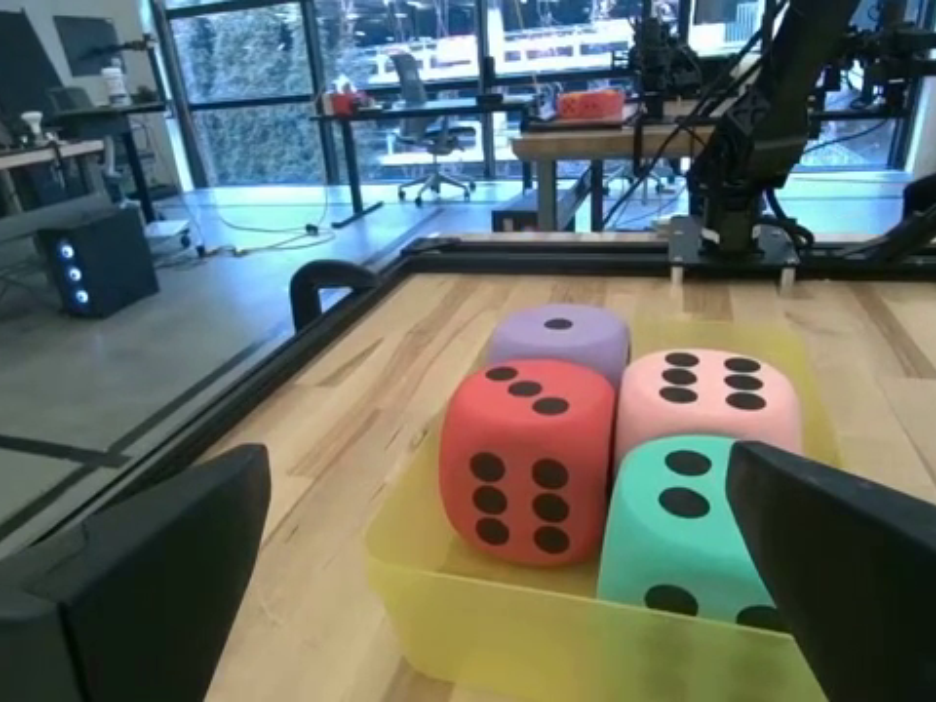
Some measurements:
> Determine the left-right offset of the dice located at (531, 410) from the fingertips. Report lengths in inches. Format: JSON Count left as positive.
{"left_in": -1.0}
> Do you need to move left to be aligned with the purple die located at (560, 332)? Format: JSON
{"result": false}
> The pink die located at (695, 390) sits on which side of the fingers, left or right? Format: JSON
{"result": "right"}
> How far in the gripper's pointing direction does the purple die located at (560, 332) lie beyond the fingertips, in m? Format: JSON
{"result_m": 0.261}
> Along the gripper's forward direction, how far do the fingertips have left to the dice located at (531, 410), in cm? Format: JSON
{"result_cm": 17.0}
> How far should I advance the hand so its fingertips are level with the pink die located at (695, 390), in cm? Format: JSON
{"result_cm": 17.8}
